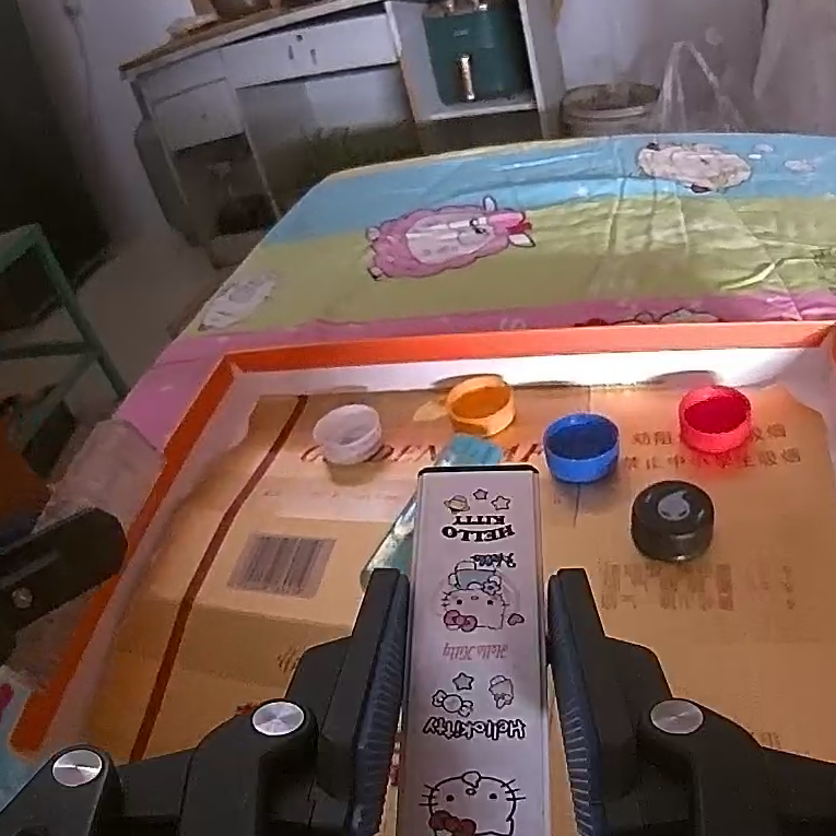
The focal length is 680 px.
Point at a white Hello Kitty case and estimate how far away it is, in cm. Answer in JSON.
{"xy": [478, 655], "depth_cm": 11.0}
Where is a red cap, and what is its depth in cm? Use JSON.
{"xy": [715, 419], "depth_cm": 26.9}
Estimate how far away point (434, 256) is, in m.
0.44
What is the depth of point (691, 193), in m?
0.44
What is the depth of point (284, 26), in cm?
147.2
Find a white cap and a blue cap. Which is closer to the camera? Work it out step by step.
White cap: at (348, 431), depth: about 30.1 cm
Blue cap: at (581, 448), depth: about 26.5 cm
Comparison: 26.5 < 30.1
Closer to the camera: blue cap
